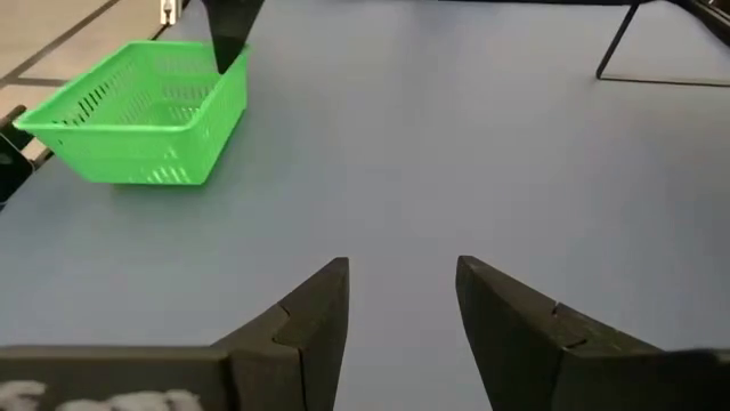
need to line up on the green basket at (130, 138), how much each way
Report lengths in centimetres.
left 15.1 / up 1.8
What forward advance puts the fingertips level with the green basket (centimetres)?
12.2
